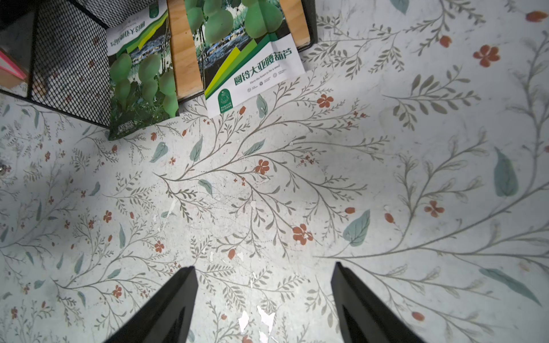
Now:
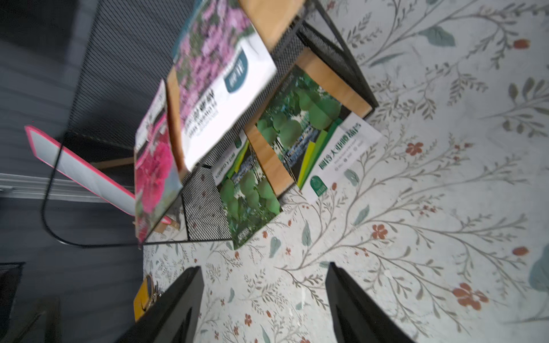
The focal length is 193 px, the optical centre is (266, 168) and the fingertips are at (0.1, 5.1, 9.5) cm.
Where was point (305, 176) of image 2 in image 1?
[216, 86]
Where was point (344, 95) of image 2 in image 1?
[292, 10]
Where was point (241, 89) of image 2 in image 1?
out of view
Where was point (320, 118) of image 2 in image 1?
[256, 23]
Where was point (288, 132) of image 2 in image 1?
[217, 25]
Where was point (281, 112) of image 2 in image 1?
out of view
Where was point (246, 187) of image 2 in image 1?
[146, 72]
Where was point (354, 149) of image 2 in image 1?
[273, 74]
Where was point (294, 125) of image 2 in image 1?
[226, 19]
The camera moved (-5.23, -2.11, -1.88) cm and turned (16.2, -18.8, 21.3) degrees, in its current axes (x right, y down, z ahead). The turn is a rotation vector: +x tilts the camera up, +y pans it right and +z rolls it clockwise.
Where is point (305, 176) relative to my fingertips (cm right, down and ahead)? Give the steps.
Match in image 1: (216, 86)
Lens distortion: small
Corrected for the turn = (216, 86) rotated by (-16.2, 18.8, -21.3) degrees = (267, 156)
Shift in x = 267 - 305 = -38 px
Pixels from centre = 267 - 266 = 1 px
Depth = (focal length * move right - pixels from centre * move ahead) / shift = (193 * (-5.23) - 1 * (-1.88)) / (-38) = (-1009.39 - (-1.88)) / (-38) = -1007.51 / (-38) = 26.5 cm
Right of the camera = (x - centre x) * depth / focal length = (305 - 266) * 26.5 / 193 = 5.4 cm
Down from the camera = (y - centre y) * depth / focal length = (176 - 168) * 26.5 / 193 = 1.1 cm
From the fingertips = (right, down, depth) - fingertips = (5.4, 1.1, 26.5) - (0.1, 5.1, 9.5) = (5.3, -4.0, 17.0) cm
If I closed now, would that point be between the fingertips? no
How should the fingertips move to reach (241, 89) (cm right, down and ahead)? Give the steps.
Match in image 1: out of view, so can't triangulate
Estimated depth: about 13.9 cm
Right of the camera: about -1.8 cm
Down from the camera: about -5.3 cm
From the fingertips = (right, down, depth) - fingertips = (-1.8, -5.3, 13.9) - (0.1, 5.1, 9.5) = (-1.9, -10.4, 4.4) cm
If I closed now, would that point be between the fingertips? no
